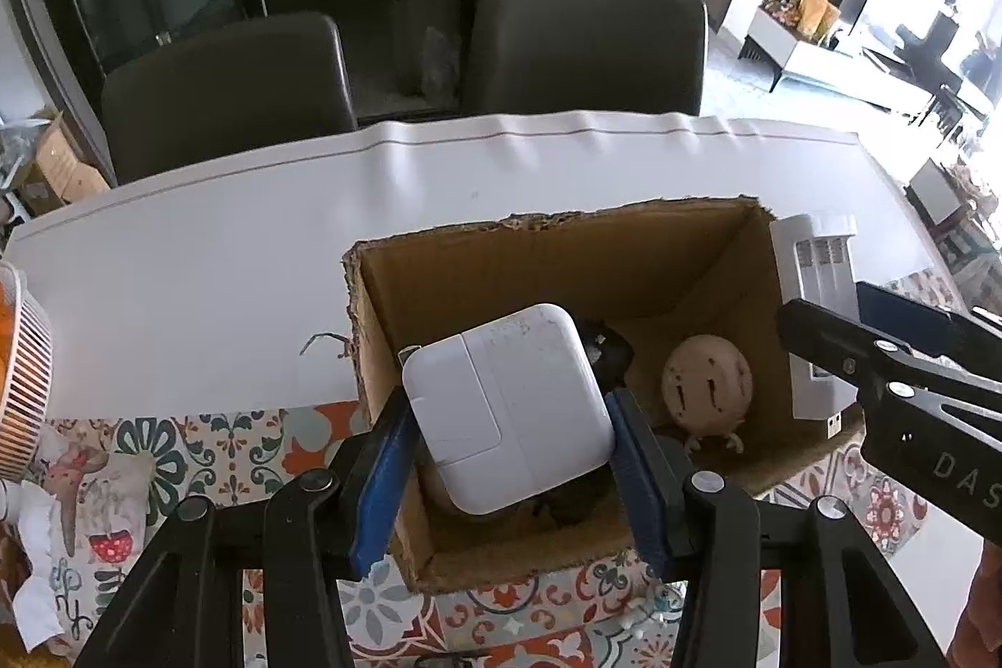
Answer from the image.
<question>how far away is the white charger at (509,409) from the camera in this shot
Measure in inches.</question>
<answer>3.9 inches</answer>
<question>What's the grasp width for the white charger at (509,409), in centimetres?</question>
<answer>4.3 centimetres</answer>
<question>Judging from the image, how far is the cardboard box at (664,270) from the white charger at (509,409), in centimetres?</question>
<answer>20.9 centimetres</answer>
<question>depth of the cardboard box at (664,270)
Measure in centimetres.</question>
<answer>27.7 centimetres</answer>
